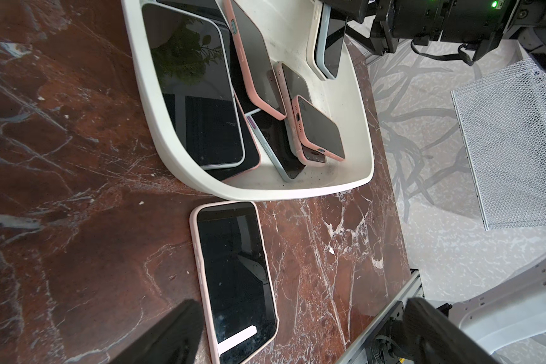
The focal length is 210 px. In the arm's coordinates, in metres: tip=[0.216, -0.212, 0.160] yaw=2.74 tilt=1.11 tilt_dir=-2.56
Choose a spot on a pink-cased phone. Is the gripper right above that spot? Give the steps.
Pink-cased phone: at (214, 351)
Going straight down, the gripper lands at: (175, 293)
Gap right in the picture ≈ 0.039 m
Gap up in the picture ≈ -0.045 m
Picture right, in the arm's axes = (cos(yaw), sin(yaw)) = (cos(2.74), sin(2.74)) = (-0.920, 0.391)
Picture up, in the arm's axes = (-sin(yaw), cos(yaw)) = (-0.391, -0.920)
Move = gap right × picture right + gap up × picture up = 0.039 × (-0.920, 0.391) + (-0.045) × (-0.391, -0.920) = (-0.018, 0.057) m
Target = tip + move = (0.216, -0.212) + (-0.018, 0.057) = (0.198, -0.155) m
Length of the move = √((-0.018)² + 0.057²) = 0.060 m
Lined up (within 0.02 m)? 0.060 ≥ 0.02, so no
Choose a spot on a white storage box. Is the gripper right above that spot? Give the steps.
White storage box: at (281, 17)
Going straight down, the gripper lands at: (175, 293)
Gap right in the picture ≈ 0.065 m
Gap up in the picture ≈ 0.373 m
Picture right, in the arm's axes = (cos(yaw), sin(yaw)) = (cos(2.74), sin(2.74)) = (-0.920, 0.391)
Picture up, in the arm's axes = (-sin(yaw), cos(yaw)) = (-0.391, -0.920)
Move = gap right × picture right + gap up × picture up = 0.065 × (-0.920, 0.391) + 0.373 × (-0.391, -0.920) = (-0.206, -0.318) m
Target = tip + move = (0.216, -0.212) + (-0.206, -0.318) = (0.010, -0.530) m
Length of the move = √((-0.206)² + (-0.318)²) = 0.379 m
Lined up (within 0.02 m)? 0.379 ≥ 0.02, so no
